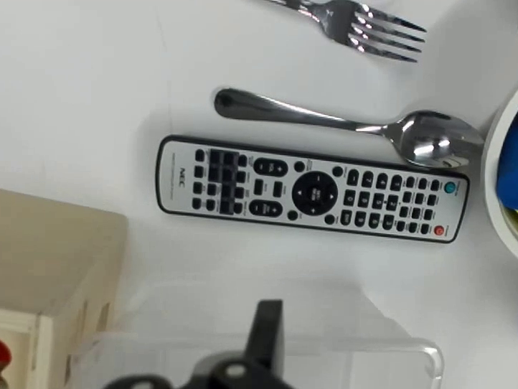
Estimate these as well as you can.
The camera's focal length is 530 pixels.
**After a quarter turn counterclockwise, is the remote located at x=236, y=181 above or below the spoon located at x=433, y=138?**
below

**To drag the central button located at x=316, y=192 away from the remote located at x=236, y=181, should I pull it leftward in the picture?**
no

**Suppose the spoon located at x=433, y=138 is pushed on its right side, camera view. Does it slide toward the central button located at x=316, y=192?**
yes

